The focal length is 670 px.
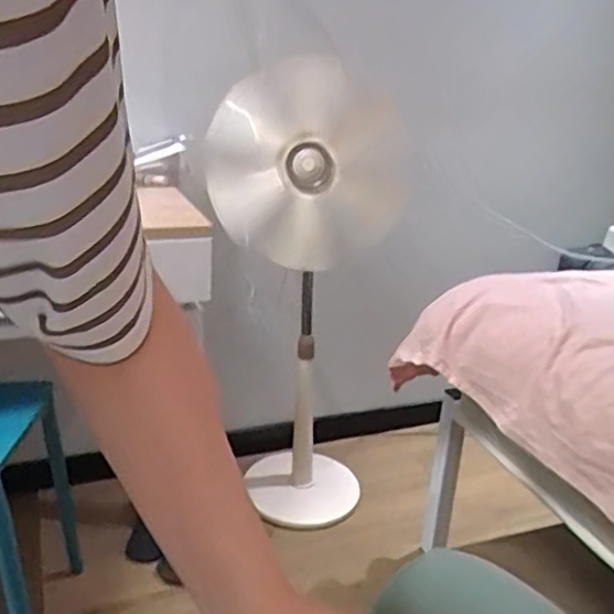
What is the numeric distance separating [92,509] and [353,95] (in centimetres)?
106.6

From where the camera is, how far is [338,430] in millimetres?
1852

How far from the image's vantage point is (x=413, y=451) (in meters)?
1.755

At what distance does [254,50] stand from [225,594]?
1180mm

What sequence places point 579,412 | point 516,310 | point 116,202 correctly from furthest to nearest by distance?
point 516,310 > point 579,412 > point 116,202

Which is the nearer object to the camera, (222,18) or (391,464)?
(222,18)

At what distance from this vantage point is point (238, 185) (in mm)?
1346

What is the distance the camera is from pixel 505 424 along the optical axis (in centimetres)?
95.5

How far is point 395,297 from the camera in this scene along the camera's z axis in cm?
146.5

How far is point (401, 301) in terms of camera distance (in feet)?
4.765

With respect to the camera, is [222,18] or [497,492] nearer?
[222,18]

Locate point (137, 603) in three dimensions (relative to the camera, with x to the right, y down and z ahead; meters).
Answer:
(-0.329, 0.575, 1.304)

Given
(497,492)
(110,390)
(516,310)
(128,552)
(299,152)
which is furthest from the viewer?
(497,492)

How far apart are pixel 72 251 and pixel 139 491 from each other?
0.162 meters

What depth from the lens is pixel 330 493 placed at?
1556mm

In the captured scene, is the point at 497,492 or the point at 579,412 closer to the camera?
the point at 579,412

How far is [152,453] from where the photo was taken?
36.1cm

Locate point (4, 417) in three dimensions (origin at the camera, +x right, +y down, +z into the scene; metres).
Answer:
(-0.478, 0.175, 1.066)

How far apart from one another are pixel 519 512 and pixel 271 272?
793mm

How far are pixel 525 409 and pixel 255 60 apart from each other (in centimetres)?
84.8

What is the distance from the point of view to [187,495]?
35.4cm

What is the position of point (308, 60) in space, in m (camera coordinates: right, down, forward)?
(0.002, -0.473, 1.292)

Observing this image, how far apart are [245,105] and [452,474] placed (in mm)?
836
